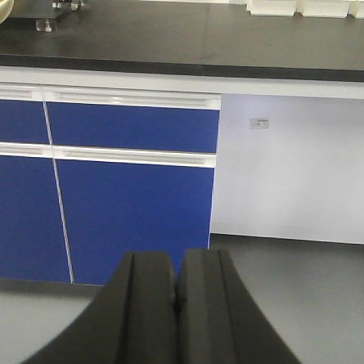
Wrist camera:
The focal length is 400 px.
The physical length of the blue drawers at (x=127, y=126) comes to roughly 37.9 cm.
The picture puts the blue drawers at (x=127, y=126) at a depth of 91.7 cm.
